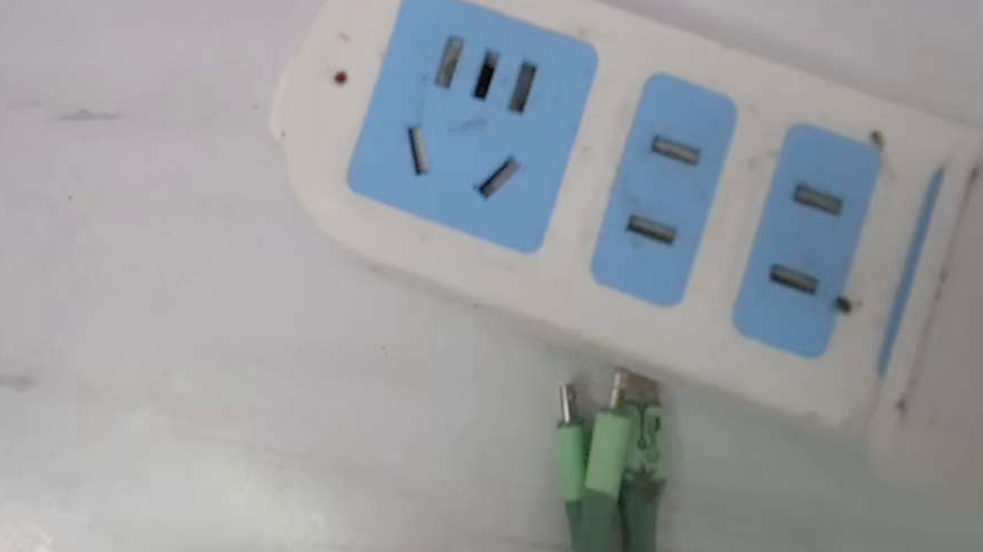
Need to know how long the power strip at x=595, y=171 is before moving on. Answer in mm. 111 mm.
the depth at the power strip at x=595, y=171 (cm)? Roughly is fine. 12 cm.
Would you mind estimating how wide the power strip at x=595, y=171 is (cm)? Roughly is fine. 5 cm.
